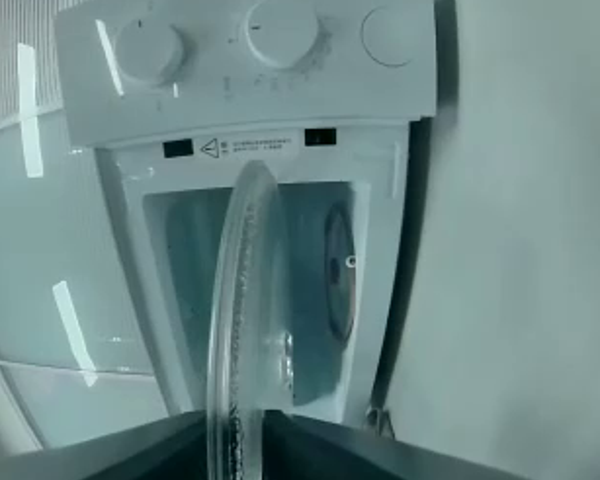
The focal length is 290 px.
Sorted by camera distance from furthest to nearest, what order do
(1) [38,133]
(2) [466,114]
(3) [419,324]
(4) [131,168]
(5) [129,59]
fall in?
(1) [38,133] > (3) [419,324] > (4) [131,168] > (2) [466,114] > (5) [129,59]

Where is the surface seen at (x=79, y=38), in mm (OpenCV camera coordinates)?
(-133, -135, 138)

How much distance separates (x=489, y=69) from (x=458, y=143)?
5.1 cm

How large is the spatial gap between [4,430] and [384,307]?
2.578 m

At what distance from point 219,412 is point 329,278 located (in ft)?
1.094

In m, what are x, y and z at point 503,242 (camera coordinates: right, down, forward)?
(0.108, 0.000, 0.146)

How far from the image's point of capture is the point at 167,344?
26.1 cm

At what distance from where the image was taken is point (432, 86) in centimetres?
17.1

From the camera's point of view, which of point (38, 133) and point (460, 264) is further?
point (38, 133)

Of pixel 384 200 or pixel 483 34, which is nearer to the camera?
pixel 483 34

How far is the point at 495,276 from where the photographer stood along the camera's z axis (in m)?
0.152

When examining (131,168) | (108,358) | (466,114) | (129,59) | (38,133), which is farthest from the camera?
(108,358)

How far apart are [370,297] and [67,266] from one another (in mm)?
1173

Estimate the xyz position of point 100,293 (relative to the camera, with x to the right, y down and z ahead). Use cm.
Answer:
(-76.6, 20.0, 96.3)

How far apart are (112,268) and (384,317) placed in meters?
1.026

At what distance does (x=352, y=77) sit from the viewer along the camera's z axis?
16.5 centimetres

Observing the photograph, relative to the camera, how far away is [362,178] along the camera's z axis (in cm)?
21.9

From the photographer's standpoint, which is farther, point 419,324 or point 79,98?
point 419,324

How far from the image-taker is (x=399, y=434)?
0.855 ft

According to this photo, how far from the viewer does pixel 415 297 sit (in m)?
0.255

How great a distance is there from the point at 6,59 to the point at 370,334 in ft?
4.852

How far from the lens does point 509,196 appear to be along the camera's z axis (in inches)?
5.53

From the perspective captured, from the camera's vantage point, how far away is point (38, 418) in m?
1.131
